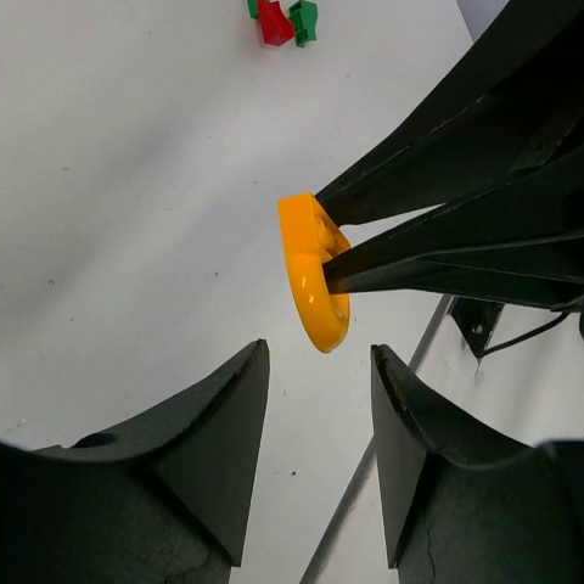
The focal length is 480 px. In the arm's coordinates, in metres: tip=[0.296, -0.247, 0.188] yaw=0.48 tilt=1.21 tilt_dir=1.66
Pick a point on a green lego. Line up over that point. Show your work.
Green lego: at (304, 23)
Spot straight below the gripper: (111, 358)
Error right in the picture ≈ 0.119 m
Error up in the picture ≈ 0.273 m
Picture right, in the arm's axes = (cos(yaw), sin(yaw)) = (cos(0.48), sin(0.48)) = (0.887, 0.462)
Picture up, in the arm's axes = (-sin(yaw), cos(yaw)) = (-0.462, 0.887)
Move = error right × picture right + error up × picture up = 0.119 × (0.887, 0.462) + 0.273 × (-0.462, 0.887) = (-0.021, 0.297) m
New position = tip + move = (0.296, -0.247) + (-0.021, 0.297) = (0.275, 0.050) m
Length of the move = √((-0.021)² + 0.297²) = 0.298 m
Already lined up (within 0.02 m)? 0.298 ≥ 0.02, so no
